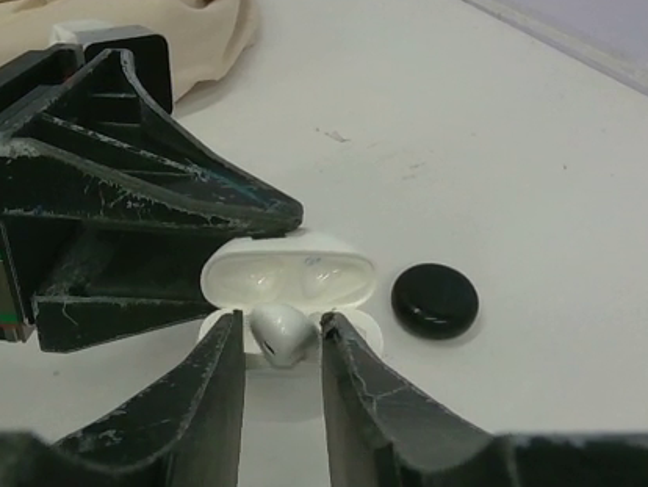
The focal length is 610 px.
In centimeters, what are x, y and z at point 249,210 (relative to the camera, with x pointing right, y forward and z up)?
(-1.9, 15.9, 0.9)

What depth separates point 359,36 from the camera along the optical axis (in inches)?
23.10

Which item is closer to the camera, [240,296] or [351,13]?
[240,296]

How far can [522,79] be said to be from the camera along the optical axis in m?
0.551

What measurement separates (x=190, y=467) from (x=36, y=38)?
40.8 cm

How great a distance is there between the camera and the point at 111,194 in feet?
0.502

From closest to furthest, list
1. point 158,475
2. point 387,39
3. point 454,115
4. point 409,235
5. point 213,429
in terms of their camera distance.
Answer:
point 158,475 < point 213,429 < point 409,235 < point 454,115 < point 387,39

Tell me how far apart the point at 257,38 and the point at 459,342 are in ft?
1.190

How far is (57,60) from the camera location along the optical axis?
0.699ft

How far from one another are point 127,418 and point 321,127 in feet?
1.357

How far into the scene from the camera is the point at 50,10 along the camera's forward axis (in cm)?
41.8

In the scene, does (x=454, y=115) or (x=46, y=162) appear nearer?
(x=46, y=162)

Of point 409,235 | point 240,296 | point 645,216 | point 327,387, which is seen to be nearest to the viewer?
point 327,387

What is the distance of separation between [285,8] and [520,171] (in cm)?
30.7

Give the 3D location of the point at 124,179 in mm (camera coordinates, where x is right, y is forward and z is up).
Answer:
(-51, 152, 16)

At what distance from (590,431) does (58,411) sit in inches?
10.65

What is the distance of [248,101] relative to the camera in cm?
49.7

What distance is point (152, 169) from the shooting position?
0.568 feet

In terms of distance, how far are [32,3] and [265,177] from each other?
0.781 feet

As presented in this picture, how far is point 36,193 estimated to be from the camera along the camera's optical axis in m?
0.153

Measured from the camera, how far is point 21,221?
0.163m

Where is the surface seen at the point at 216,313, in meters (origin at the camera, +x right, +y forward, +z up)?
(-0.028, 0.156, -0.018)

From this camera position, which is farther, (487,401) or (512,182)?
(512,182)
